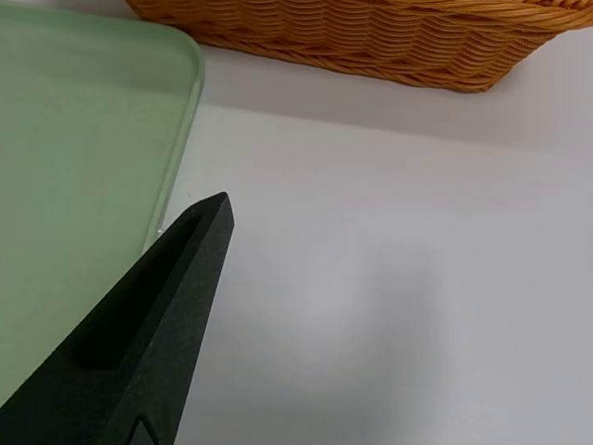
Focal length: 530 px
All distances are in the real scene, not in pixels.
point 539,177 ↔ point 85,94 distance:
26.1 centimeters
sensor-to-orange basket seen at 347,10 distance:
27.1 centimeters
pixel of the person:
no person in this image
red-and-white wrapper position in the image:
no red-and-white wrapper visible
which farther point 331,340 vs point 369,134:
point 369,134
